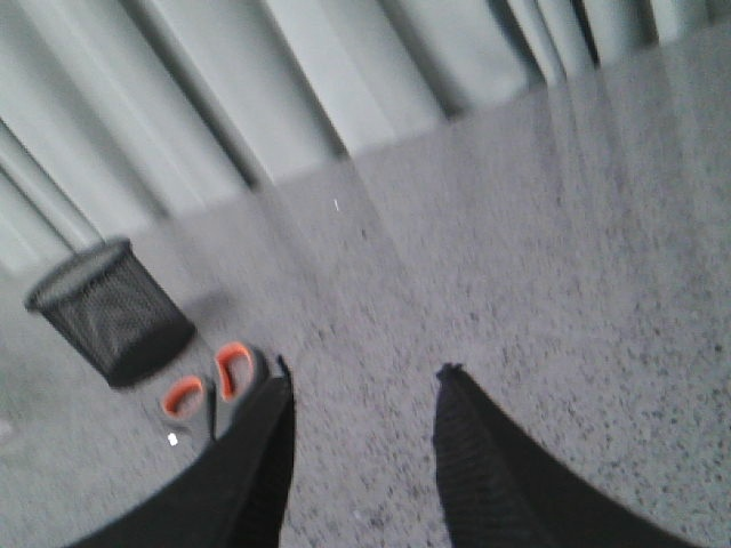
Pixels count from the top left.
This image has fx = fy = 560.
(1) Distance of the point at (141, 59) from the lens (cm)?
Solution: Looks like 68.8 cm.
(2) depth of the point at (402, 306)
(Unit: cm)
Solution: The depth is 38.2 cm.
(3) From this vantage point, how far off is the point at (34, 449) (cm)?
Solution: It's 44.7 cm away.
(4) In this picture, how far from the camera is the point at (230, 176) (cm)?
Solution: 75.8 cm.
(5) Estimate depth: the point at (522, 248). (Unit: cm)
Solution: About 37.4 cm from the camera.
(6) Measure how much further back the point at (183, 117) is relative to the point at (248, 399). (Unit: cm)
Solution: It's 35.8 cm deeper.
